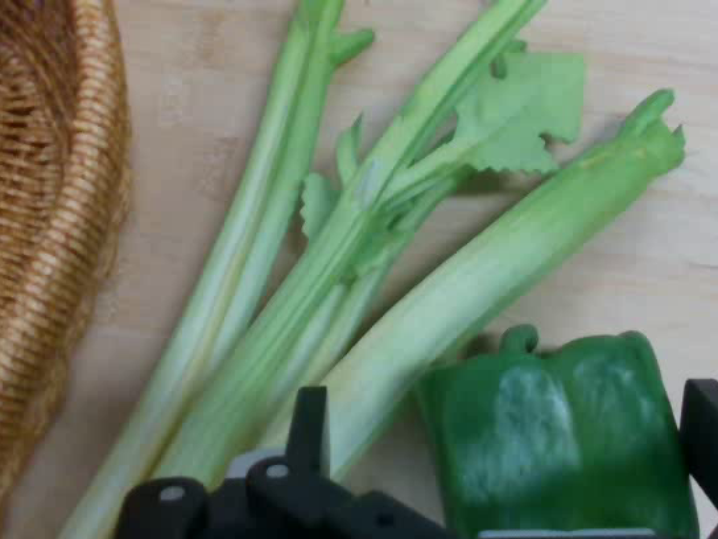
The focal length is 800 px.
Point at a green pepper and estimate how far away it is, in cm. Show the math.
Location: (552, 441)
Opposite edges: (429, 431), (677, 434)
Apparent span = √((677 − 429)² + (434 − 431)²) = 248 px
True span ≈ 5.7 cm
Depth = focal length × true span ÷ apparent span = 800 × 5.7 ÷ 248 = 18.4 cm
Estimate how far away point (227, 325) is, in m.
0.242
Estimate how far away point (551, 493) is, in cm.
18.2
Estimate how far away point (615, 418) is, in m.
0.184
